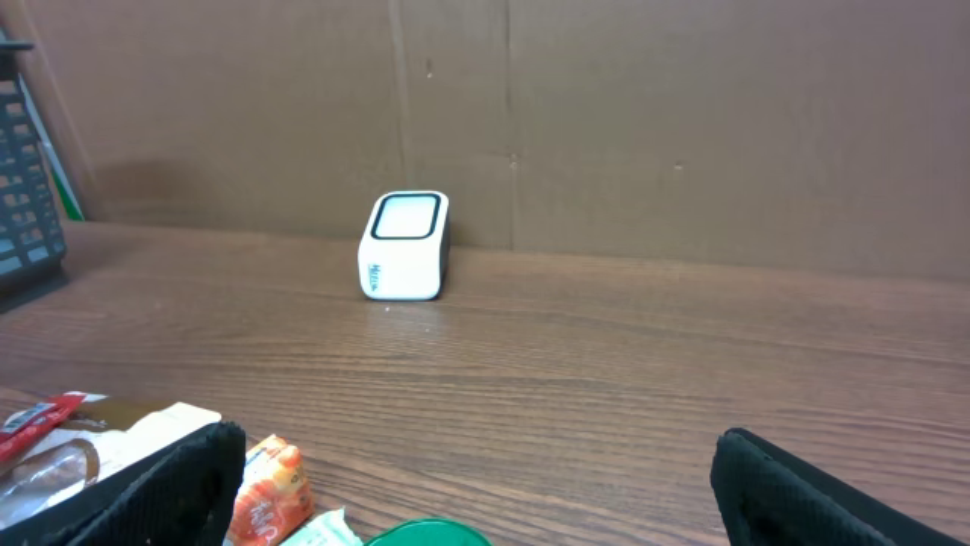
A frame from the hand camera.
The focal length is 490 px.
Printed on a clear overhead transparency and flipped over, which side of the barcode @ (41, 408) would the orange pack @ (275, 501) show up on, right or left?
A: left B: right
A
Would nudging the orange pack @ (275, 501) rightward in the camera's view give it more room from the barcode @ (41, 408)?
A: no B: yes
B
